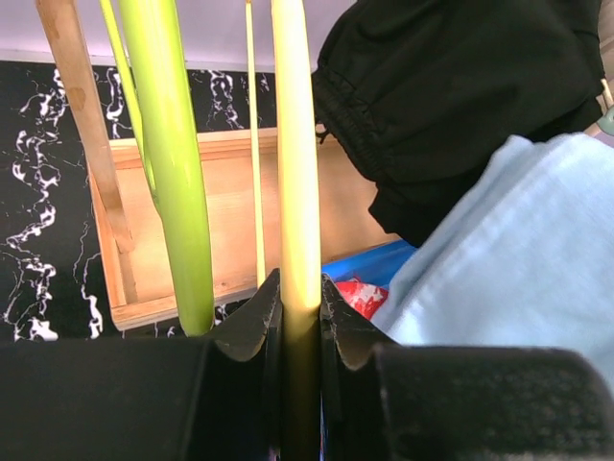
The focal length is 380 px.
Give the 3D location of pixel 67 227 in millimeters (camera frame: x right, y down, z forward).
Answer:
(-306, -9, 470)

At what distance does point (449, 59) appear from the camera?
0.291m

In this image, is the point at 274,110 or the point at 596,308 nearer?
the point at 596,308

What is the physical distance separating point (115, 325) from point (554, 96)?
17.92 inches

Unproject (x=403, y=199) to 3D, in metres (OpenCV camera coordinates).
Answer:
(0.092, -0.034, 0.362)

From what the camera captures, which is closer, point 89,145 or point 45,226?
point 89,145

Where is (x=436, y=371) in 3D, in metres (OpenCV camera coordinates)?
(0.012, 0.012, 0.034)

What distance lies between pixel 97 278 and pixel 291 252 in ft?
1.434

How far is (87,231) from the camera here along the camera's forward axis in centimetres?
47.6

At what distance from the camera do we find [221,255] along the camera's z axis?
1.688ft

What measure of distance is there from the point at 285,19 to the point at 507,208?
0.222m

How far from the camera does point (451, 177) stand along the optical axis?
12.65 inches

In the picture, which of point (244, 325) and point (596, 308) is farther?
point (596, 308)

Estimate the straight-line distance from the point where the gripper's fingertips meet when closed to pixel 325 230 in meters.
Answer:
0.439

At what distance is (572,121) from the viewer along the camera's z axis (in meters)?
0.273

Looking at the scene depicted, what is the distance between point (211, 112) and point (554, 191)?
51.9cm

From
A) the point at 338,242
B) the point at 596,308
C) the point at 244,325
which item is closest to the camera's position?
the point at 244,325

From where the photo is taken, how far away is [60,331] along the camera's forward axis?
421mm

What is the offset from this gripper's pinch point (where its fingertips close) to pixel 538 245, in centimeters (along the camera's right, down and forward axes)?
(16.7, -1.1, 11.6)

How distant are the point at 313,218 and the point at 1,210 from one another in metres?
0.512

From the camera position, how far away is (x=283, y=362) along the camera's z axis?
101mm

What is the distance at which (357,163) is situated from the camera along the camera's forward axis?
37.8 cm

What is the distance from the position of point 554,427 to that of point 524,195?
277 mm

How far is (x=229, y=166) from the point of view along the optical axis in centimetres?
57.9

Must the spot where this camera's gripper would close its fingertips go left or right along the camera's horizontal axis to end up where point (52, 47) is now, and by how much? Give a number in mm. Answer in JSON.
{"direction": "left", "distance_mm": 144}

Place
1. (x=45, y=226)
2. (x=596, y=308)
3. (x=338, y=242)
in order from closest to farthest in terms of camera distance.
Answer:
(x=596, y=308)
(x=45, y=226)
(x=338, y=242)

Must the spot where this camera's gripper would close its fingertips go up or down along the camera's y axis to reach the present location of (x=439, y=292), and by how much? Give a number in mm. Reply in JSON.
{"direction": "down", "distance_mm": 29}
